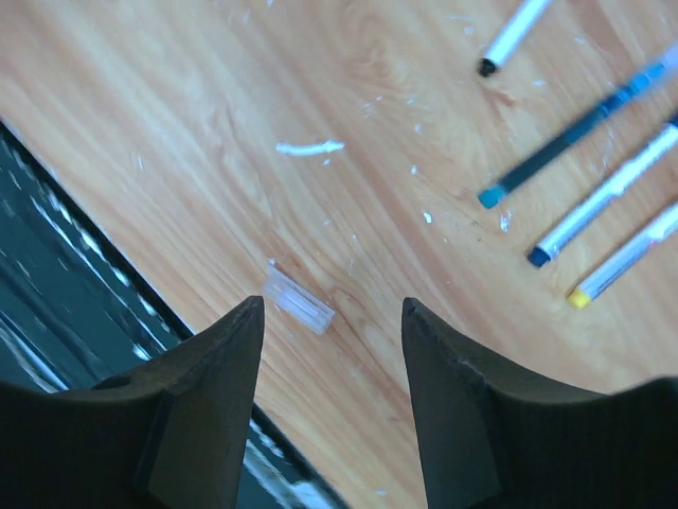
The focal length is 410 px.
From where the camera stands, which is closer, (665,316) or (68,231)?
(68,231)

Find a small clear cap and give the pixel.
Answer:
[300, 300]

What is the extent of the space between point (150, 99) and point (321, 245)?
0.366 feet

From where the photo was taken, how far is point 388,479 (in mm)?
242

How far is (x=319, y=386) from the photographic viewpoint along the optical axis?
0.754 ft

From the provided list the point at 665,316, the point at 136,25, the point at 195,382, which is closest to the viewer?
the point at 195,382

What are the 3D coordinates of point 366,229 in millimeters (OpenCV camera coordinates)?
(16, -12, 219)

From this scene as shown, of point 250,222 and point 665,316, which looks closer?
point 250,222

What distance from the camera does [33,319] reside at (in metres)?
0.21

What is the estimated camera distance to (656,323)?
238mm

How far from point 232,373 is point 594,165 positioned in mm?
219

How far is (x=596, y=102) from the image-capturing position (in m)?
0.22

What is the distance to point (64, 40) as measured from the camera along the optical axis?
0.20 meters

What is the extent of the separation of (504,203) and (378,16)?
0.12 meters

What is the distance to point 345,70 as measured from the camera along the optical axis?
206 millimetres

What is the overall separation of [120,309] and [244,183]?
0.09 meters

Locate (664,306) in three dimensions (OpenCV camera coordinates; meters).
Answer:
(0.191, 0.032, 0.237)

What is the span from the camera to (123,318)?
8.56 inches
